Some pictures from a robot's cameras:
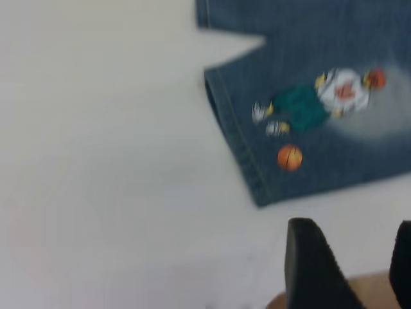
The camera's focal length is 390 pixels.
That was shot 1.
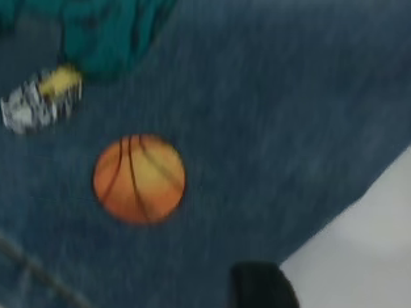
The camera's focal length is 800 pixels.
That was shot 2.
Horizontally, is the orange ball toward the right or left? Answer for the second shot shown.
left

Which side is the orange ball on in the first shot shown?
right

